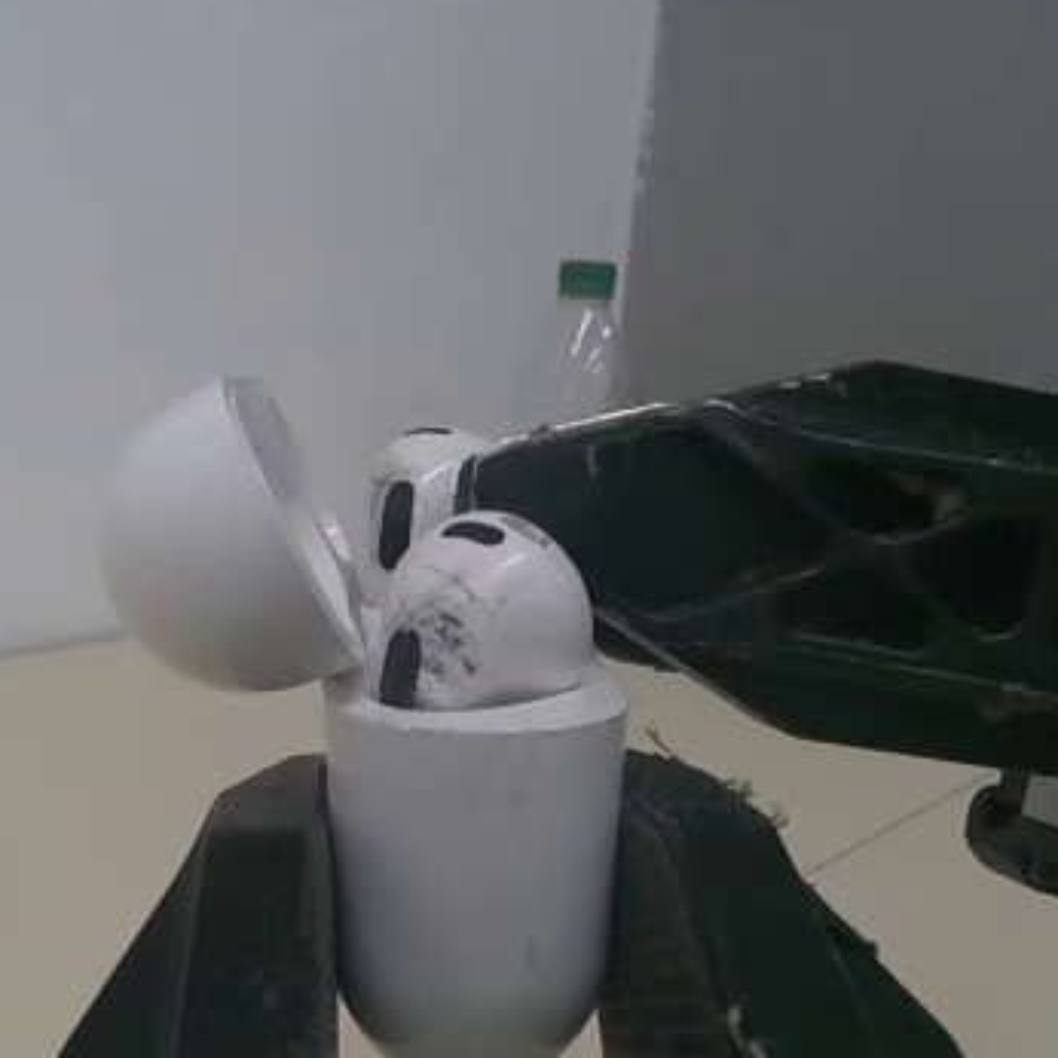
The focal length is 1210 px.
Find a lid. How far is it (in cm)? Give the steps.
Pixel: (224, 542)
Edges: (154, 418), (283, 685)
Apparent size = √((283 - 154)² + (685 - 418)²) = 297 px
Physical size ≈ 2.0 cm
Distance from the camera = focal length × physical size / apparent size = 1210 × 2.0 / 297 = 8.1 cm
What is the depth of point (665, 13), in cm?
86.1
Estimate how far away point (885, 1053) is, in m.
0.06
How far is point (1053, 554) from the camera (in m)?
0.08
